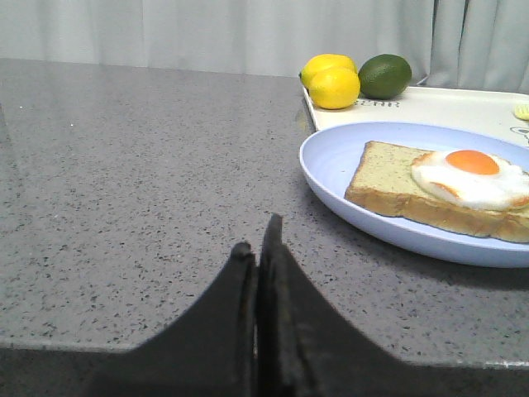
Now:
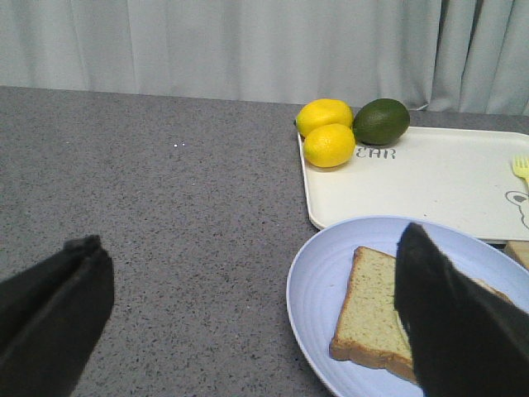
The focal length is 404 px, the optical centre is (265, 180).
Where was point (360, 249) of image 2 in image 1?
[371, 142]
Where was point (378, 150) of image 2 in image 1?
[383, 102]
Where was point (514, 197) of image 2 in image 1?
[519, 130]
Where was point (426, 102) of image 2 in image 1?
[425, 75]
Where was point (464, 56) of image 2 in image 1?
[459, 28]
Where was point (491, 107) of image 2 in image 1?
[488, 80]
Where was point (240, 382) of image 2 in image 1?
[254, 226]
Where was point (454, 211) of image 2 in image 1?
hidden
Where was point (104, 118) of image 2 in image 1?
[114, 80]
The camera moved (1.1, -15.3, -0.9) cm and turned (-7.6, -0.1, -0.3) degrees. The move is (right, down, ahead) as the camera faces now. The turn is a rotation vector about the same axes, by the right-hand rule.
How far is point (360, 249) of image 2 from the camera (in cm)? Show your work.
In image 1: (371, 142)
Lens distortion: small
Without the rotation = (371, 142) rotated by (7.6, 0.1, 0.3) degrees = (374, 87)
Shift in y = 87 - 249 = -162 px
Pixels from centre = 87 - 180 = -93 px
Depth = (focal length * move down - pixels from centre * move ahead) / shift = (404 * (-15.3) - (-93) * (-0.9)) / (-162) = (-6181.2 - 83.7) / (-162) = -6264.9 / (-162) = 38.7 cm
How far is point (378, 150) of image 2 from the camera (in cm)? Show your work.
In image 1: (383, 102)
Lens distortion: small
Without the rotation = (383, 102) rotated by (7.6, 0.1, 0.3) degrees = (389, 45)
Shift in y = 45 - 150 = -105 px
Pixels from centre = 45 - 180 = -135 px
Depth = (focal length * move down - pixels from centre * move ahead) / shift = (404 * (-15.3) - (-135) * (-0.9)) / (-105) = (-6181.2 - 121.5) / (-105) = -6302.7 / (-105) = 60.0 cm
